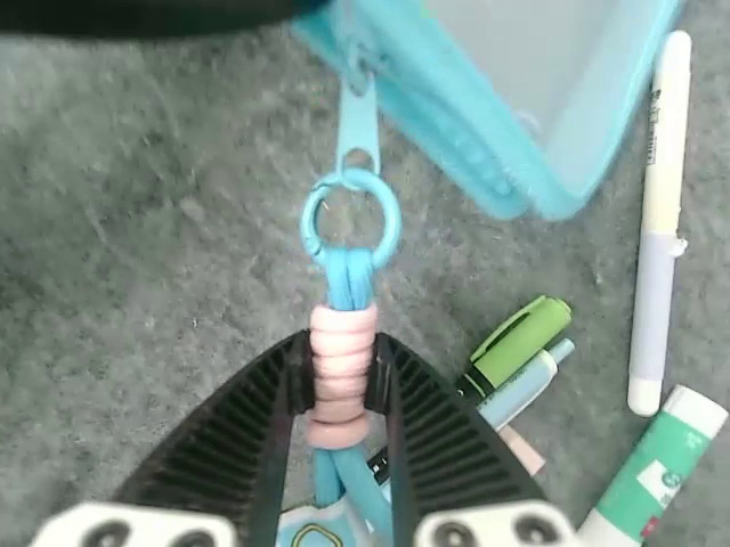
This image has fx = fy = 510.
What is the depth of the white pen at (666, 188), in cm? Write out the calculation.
True size ≈ 14.4 cm
Edges: (648, 414), (680, 30)
Size in the image = √((680 - 648)² + (414 - 30)²) = 385 px
Distance from the camera = focal length × true size / size in the image = 510 × 14.4 / 385 = 19.1 cm
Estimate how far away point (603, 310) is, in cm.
19.8
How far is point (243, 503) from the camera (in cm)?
8.1
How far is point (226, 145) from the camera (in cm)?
17.4
